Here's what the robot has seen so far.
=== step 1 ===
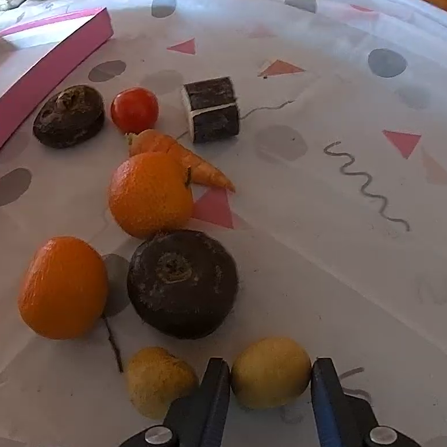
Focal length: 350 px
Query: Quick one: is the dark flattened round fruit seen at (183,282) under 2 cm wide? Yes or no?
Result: No
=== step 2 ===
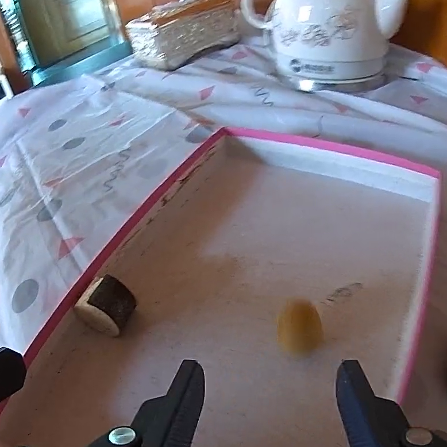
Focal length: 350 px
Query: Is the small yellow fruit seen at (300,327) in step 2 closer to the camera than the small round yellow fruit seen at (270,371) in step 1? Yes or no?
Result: No
